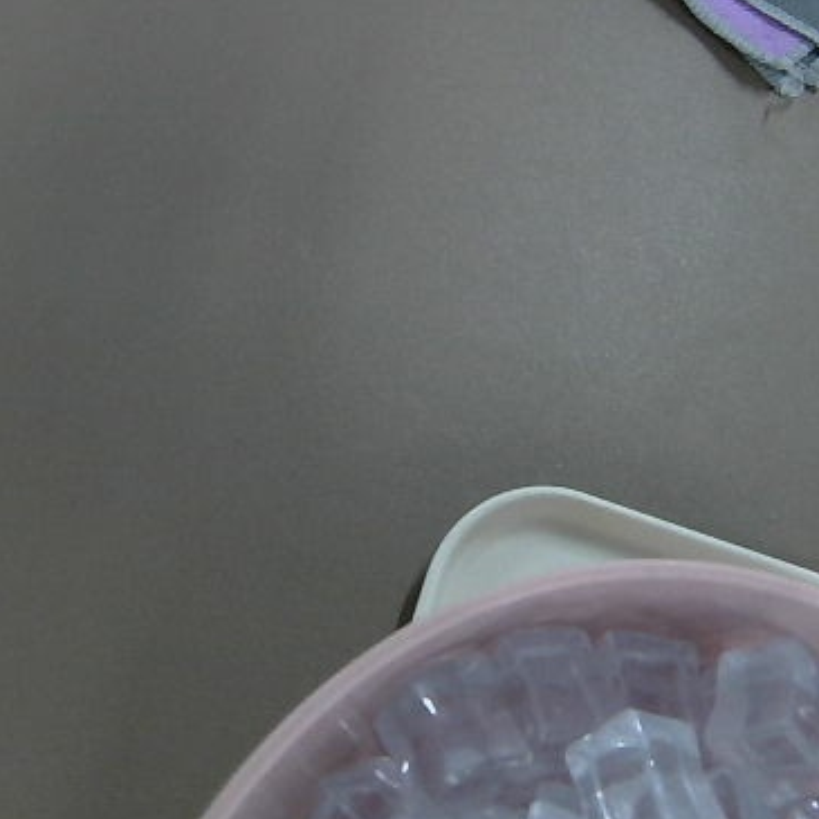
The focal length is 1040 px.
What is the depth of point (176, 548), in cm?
28.5
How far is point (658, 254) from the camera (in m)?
0.344
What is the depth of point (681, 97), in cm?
37.0
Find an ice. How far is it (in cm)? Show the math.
Position in the image: (633, 768)
Opposite edges: (588, 808), (702, 766)
Apparent size = sqrt((702 - 588)**2 + (808 - 766)**2) = 121 px
True size ~ 2.4 cm
Distance = focal length * true size / apparent size = 1040 * 2.4 / 121 = 20.6 cm
